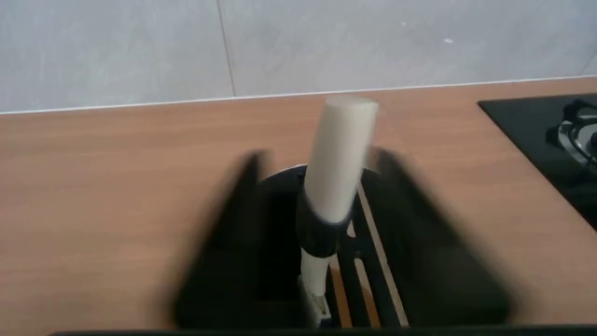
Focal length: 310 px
Q1. Say how far the spot at (284,95) is from the spot at (548,191).
Options: 71.5 centimeters | 36.1 centimeters | 50.8 centimeters
A1. 50.8 centimeters

Q2. what is distance of the spot at (357,35) to the camera
Options: 60.5 centimeters | 32.9 centimeters
A2. 60.5 centimeters

Q3. Tell me the distance between the camera and the spot at (271,125).
Options: 118.0 centimeters | 57.8 centimeters | 28.4 centimeters | 240.7 centimeters
A3. 57.8 centimeters

Q4. Now find how far the spot at (438,36) is from the spot at (357,35).
Options: 25.8 centimeters | 37.9 centimeters | 11.9 centimeters | 17.5 centimeters
A4. 17.5 centimeters

Q5. If you measured straight from the spot at (271,125) to the spot at (94,90) with a ruler, what would you get?
Options: 38.6 centimeters | 81.7 centimeters | 366.6 centimeters | 173.1 centimeters
A5. 38.6 centimeters

Q6. Distance of the spot at (438,36) from the lens?
Options: 33.2 centimeters | 62.7 centimeters
A6. 62.7 centimeters

Q7. Along the viewing direction, how far away is the spot at (548,191)?
Options: 138.2 centimeters | 81.7 centimeters | 233.7 centimeters | 48.3 centimeters
A7. 48.3 centimeters

Q8. How far is the spot at (284,95) from me, looking through this camera?
Options: 66.5 centimeters | 135.3 centimeters | 32.7 centimeters
A8. 66.5 centimeters

